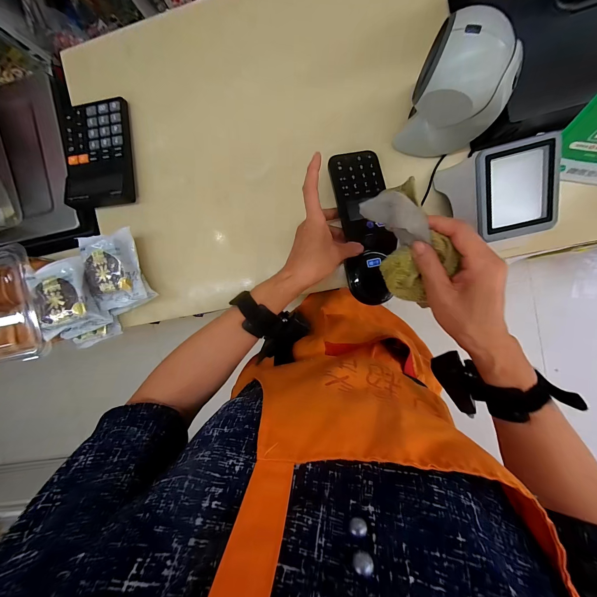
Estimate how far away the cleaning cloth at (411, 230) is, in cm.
28.3
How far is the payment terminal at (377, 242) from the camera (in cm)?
39.3
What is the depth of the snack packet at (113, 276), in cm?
44.3
